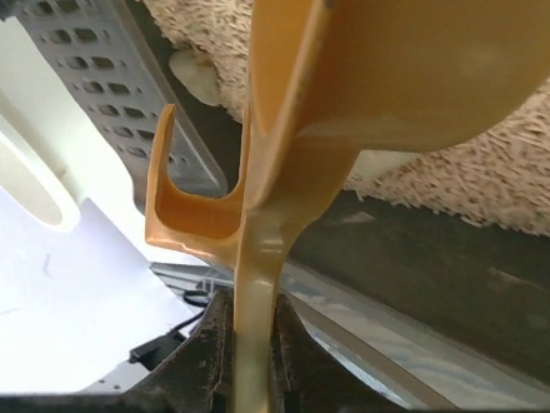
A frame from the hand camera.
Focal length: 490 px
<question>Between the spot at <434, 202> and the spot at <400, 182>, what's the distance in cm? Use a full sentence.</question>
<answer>The Euclidean distance from the spot at <434, 202> to the spot at <400, 182> measures 1.5 cm.</answer>
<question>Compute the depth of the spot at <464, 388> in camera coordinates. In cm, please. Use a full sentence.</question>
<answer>The spot at <464, 388> appears at a camera distance of 14.5 cm.</answer>
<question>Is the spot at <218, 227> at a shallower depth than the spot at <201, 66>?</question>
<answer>yes</answer>
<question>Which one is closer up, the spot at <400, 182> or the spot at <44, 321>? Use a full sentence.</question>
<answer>Of the spot at <400, 182> and the spot at <44, 321>, the lower depth value goes to the spot at <400, 182>.</answer>
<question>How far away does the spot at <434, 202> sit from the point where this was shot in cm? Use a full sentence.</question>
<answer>Measured from the camera, the spot at <434, 202> is 18.4 cm away.</answer>
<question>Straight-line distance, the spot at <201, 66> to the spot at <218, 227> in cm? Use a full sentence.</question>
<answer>The real-world distance between the spot at <201, 66> and the spot at <218, 227> is approximately 11.7 cm.</answer>
